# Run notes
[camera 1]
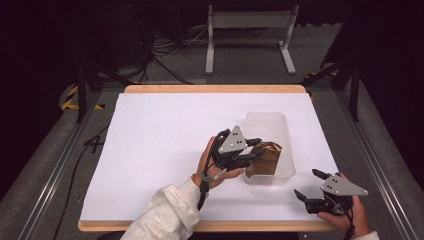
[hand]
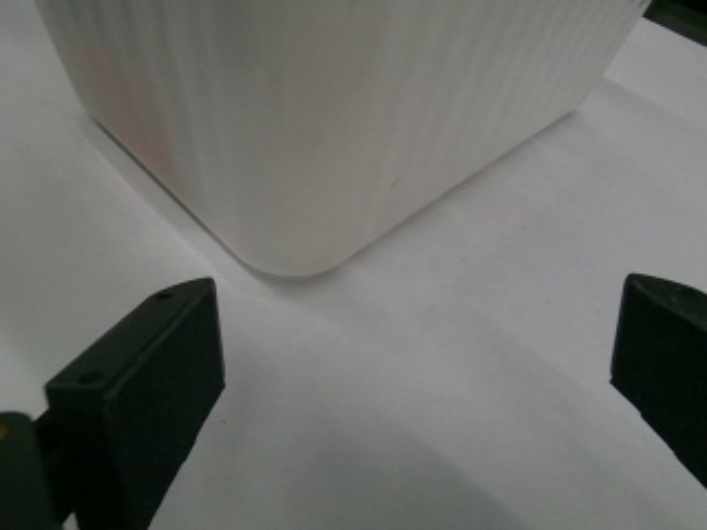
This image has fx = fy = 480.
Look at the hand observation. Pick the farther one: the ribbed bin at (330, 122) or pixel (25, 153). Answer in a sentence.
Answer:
In terms of distance to the camera, between the ribbed bin at (330, 122) and pixel (25, 153) the larger belongs to pixel (25, 153).
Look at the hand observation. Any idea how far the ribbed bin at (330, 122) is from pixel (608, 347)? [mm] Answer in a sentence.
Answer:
The direct distance between the ribbed bin at (330, 122) and pixel (608, 347) works out to 126 millimetres.
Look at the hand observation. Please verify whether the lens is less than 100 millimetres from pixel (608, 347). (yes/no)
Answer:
no
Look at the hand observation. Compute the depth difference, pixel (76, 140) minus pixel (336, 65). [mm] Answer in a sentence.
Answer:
Pixel (76, 140) is farther from the camera than pixel (336, 65) by 85 millimetres.
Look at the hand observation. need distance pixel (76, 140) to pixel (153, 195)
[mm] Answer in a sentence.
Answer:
The vector from pixel (76, 140) to pixel (153, 195) has a length of 40 millimetres.
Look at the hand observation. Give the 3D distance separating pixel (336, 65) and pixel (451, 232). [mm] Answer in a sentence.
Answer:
The actual distance between pixel (336, 65) and pixel (451, 232) is close to 103 millimetres.
